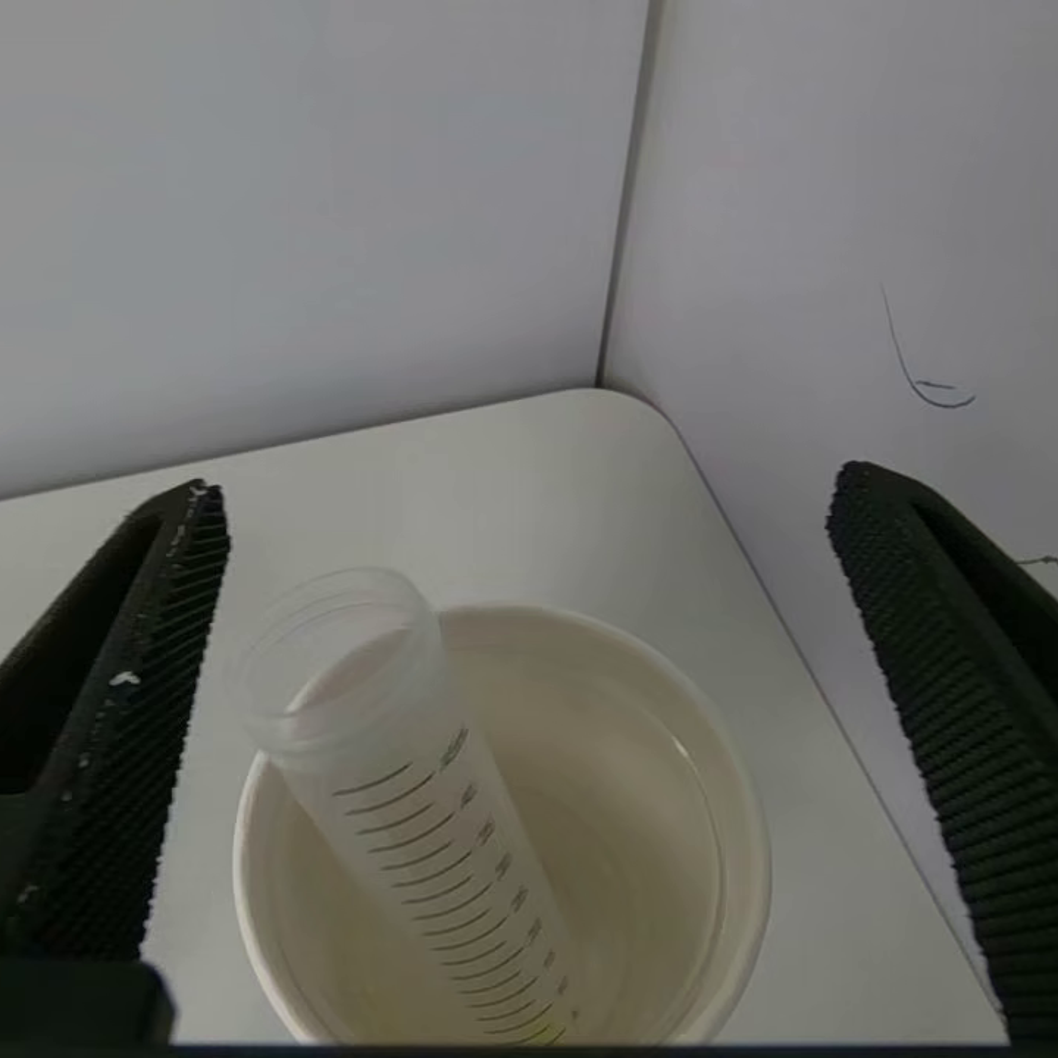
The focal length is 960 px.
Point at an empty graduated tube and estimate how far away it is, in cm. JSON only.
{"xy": [404, 794], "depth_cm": 14.4}
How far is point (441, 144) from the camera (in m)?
0.26
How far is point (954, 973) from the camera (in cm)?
21.3
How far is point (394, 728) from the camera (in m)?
0.14
